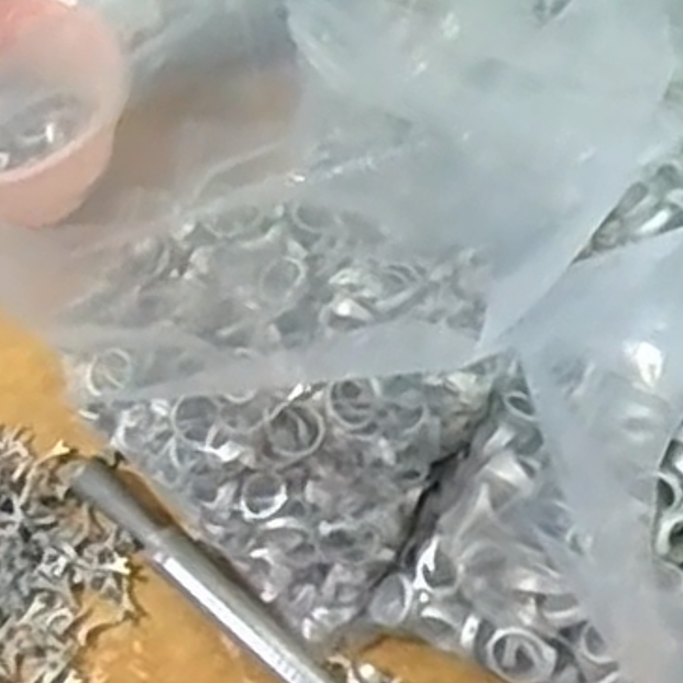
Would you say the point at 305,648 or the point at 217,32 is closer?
the point at 305,648

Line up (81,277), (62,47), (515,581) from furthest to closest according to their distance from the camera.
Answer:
(62,47), (81,277), (515,581)

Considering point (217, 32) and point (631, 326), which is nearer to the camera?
point (631, 326)

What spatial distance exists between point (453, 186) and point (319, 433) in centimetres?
18.3

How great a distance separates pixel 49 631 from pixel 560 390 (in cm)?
27.8

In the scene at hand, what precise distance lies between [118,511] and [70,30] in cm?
29.7

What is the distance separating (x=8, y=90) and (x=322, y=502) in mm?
324

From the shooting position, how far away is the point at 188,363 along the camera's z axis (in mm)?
551

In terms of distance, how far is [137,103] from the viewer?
0.700 metres

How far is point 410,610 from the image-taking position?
0.579m

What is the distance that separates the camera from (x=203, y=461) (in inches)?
21.84

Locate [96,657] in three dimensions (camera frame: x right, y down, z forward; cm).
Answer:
(-12.1, 15.4, 59.1)

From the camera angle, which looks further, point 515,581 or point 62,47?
point 62,47

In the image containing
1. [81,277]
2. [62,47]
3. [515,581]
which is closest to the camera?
[515,581]

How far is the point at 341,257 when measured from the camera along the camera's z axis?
567 mm

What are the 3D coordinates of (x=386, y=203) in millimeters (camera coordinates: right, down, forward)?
(24, -76, 644)

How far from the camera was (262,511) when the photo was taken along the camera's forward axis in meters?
0.556

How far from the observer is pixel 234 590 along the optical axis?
23.11 inches

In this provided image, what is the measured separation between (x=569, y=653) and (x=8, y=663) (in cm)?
27.0

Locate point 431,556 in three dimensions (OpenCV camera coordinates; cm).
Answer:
(4.2, 10.2, 58.4)

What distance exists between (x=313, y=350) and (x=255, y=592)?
13.4cm

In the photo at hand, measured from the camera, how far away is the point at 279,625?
0.590 m

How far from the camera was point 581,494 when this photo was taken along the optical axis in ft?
1.812
